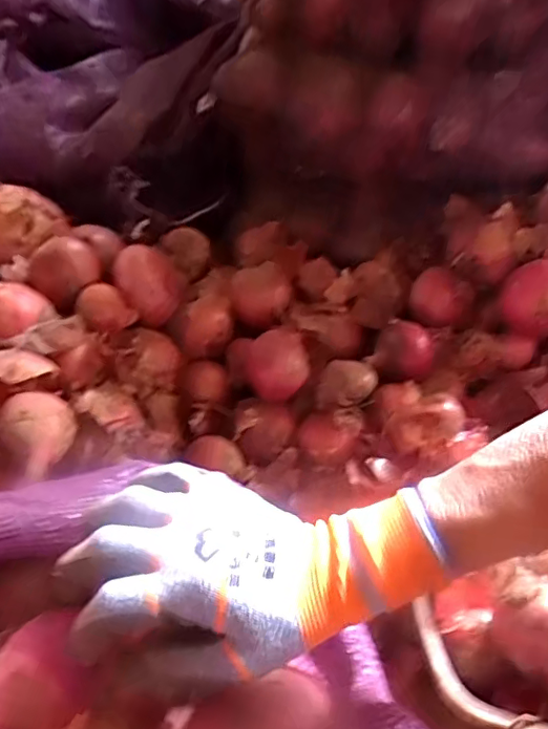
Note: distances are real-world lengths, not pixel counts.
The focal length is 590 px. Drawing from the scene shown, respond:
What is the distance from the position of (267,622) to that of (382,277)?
0.689 m

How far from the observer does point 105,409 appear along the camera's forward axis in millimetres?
659

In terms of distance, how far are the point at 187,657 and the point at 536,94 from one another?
872 mm

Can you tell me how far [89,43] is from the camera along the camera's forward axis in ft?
4.038

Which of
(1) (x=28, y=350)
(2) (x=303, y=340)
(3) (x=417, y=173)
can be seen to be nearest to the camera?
(1) (x=28, y=350)

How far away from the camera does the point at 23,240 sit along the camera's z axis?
31.68 inches

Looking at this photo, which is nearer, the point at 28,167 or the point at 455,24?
the point at 455,24

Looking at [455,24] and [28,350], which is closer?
[28,350]

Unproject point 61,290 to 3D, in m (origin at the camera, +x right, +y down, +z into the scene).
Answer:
(-0.257, -0.080, 0.745)

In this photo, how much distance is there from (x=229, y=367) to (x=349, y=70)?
41.6cm

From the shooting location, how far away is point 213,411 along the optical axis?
0.743 metres

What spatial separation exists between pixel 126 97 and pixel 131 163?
13.4 cm

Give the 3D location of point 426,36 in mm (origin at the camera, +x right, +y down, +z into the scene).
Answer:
(200, -413, 884)

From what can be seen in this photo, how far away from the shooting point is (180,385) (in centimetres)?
79.6

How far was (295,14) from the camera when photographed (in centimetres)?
85.1

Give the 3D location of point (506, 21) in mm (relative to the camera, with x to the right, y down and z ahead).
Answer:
(289, -409, 841)

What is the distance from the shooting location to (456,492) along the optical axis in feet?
0.862

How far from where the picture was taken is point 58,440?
616mm

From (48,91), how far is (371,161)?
0.475 m

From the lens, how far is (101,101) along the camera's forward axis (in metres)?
0.930

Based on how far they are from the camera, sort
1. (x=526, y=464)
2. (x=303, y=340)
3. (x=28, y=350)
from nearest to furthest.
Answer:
1. (x=526, y=464)
2. (x=28, y=350)
3. (x=303, y=340)

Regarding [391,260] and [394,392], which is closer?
[394,392]

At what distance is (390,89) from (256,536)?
76.0 cm
